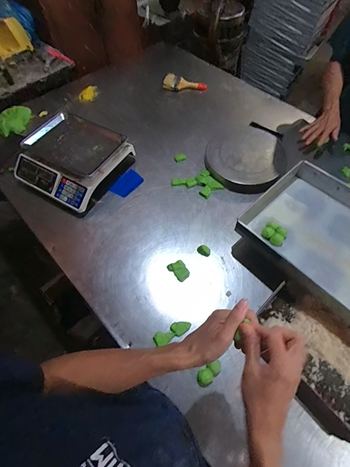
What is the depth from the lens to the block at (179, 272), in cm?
78.9
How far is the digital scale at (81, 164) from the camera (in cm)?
95.7
